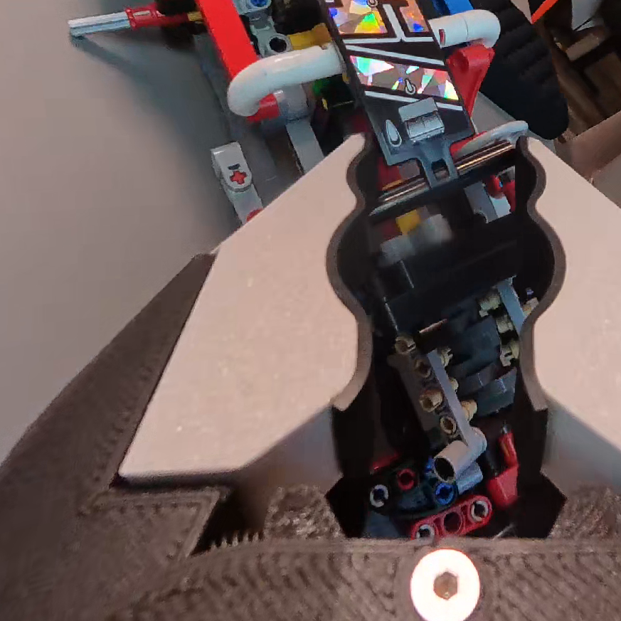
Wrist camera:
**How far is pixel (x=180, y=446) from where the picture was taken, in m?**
0.075 m

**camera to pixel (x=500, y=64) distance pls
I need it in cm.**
34.2 cm

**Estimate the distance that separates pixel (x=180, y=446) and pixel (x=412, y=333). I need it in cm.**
7.4 cm

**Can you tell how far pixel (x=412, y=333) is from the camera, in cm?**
13.8 cm

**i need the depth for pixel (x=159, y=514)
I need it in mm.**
70 mm

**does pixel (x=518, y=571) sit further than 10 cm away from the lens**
no

